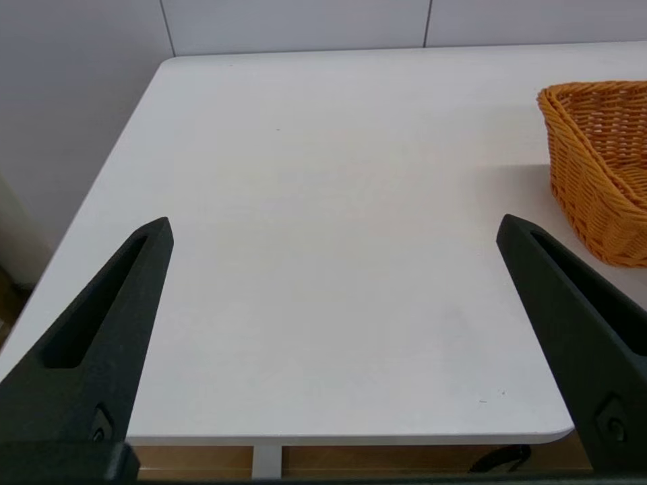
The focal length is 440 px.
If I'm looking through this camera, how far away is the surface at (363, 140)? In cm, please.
51.9 centimeters
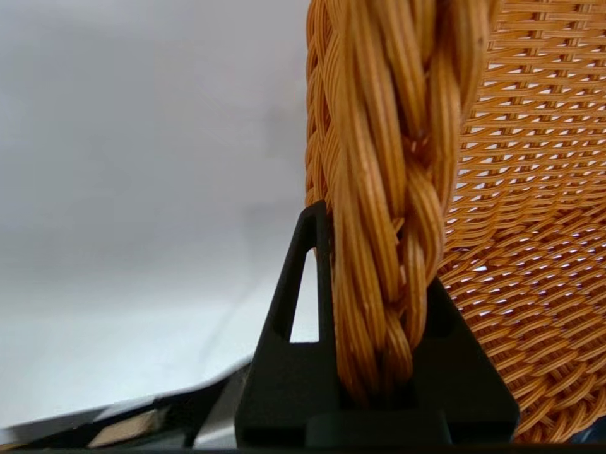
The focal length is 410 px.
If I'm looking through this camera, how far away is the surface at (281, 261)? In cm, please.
30.3 centimeters
